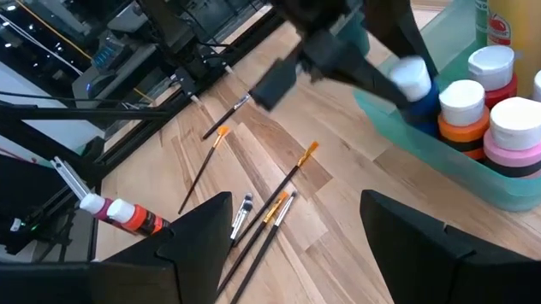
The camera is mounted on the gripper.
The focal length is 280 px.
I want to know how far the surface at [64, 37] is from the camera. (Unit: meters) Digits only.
2.865
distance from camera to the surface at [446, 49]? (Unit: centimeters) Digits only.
32.8
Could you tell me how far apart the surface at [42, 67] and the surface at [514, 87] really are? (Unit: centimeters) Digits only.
374.5
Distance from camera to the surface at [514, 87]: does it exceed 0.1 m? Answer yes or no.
yes
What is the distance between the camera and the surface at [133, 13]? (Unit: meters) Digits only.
1.085
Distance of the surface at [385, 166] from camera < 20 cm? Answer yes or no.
no
